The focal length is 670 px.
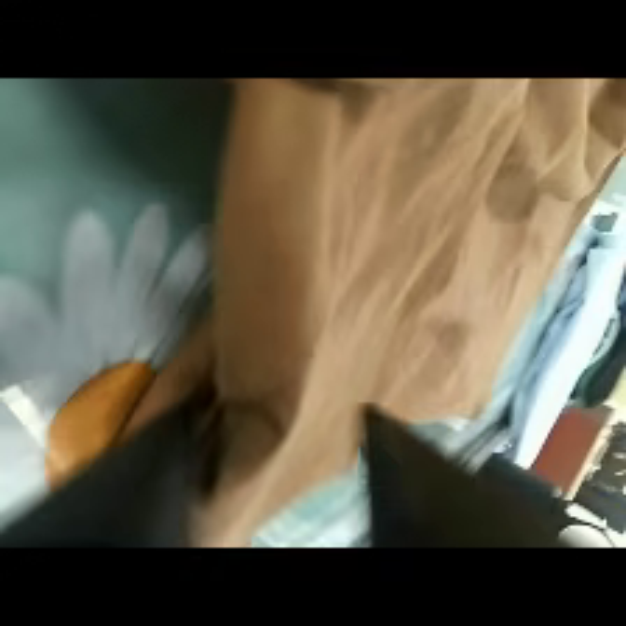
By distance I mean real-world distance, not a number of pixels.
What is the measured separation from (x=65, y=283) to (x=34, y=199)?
2.2 cm

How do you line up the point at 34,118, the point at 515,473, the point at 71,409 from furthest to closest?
1. the point at 515,473
2. the point at 71,409
3. the point at 34,118

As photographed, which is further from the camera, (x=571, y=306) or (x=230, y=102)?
(x=571, y=306)

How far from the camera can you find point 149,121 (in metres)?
0.150

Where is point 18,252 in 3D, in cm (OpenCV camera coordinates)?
(-5.6, -1.5, 13.7)

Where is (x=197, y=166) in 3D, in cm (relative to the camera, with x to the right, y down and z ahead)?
(-2.4, -4.0, 16.8)

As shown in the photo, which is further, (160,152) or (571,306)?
(571,306)

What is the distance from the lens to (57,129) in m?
0.133

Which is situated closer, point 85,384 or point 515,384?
point 85,384

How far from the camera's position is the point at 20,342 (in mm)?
147

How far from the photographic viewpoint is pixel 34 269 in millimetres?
143

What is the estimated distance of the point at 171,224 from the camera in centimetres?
17.1

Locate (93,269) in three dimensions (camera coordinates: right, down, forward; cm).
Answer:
(-4.6, -1.3, 15.6)

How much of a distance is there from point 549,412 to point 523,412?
0.084m

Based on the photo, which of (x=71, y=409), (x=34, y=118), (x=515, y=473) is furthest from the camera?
(x=515, y=473)

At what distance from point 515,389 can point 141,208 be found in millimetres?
700

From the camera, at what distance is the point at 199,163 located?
0.169 metres

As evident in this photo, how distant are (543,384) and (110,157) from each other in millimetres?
736

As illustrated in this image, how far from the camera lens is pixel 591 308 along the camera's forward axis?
0.770m

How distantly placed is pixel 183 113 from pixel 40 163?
3.8 centimetres

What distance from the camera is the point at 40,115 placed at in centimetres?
12.9

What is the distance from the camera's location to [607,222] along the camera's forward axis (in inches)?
28.47

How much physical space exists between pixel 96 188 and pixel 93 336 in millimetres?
38
